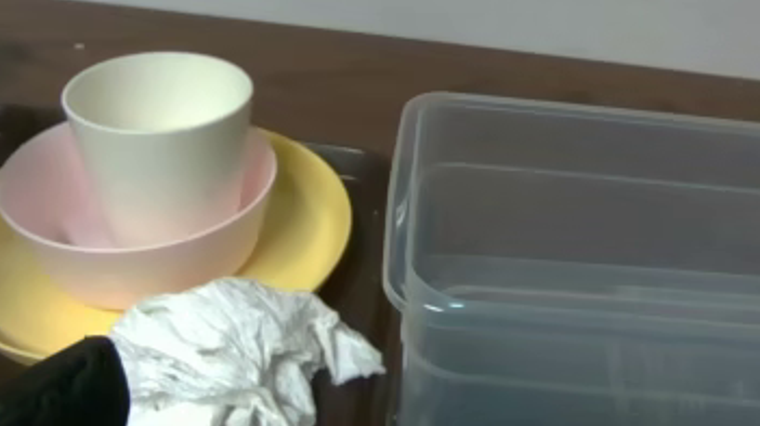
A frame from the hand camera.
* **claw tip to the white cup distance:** 272 mm
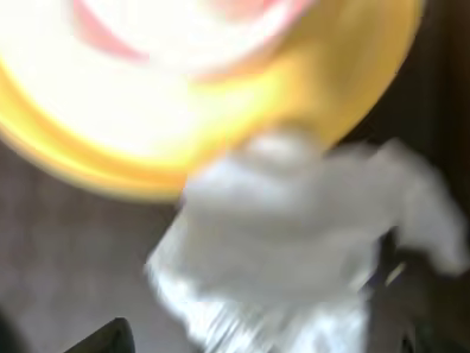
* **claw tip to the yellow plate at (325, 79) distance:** 108 mm
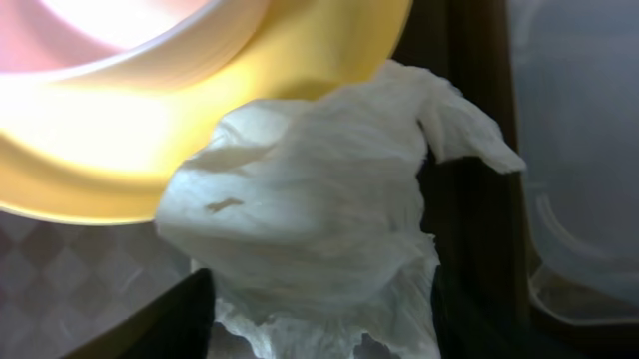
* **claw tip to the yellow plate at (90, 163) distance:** 88 mm
